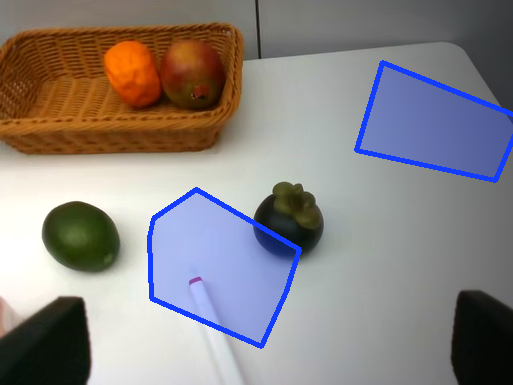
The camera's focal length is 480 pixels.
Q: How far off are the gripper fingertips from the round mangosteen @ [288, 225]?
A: The fingertips are 11.2 inches from the round mangosteen @ [288, 225].
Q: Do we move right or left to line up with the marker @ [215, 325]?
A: Going by the photo, left.
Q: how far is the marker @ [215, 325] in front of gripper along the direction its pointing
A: I'd say 8.5 inches.
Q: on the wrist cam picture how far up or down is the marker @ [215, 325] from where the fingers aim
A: I'd say 6.6 inches down.
